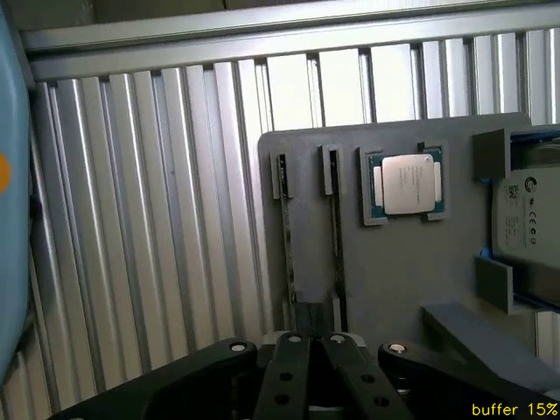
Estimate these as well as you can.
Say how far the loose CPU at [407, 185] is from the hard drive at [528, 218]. 3 in.
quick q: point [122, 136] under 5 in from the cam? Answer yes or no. No.
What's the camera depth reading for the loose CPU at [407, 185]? 10 in.
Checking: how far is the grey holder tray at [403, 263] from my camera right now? 11 in.
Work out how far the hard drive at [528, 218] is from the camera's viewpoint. 9 in.
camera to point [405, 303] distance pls 11 in.
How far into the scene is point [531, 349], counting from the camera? 11 in.
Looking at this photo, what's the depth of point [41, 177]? 11 in.
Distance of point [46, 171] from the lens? 11 in.
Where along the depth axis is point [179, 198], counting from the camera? 11 in.
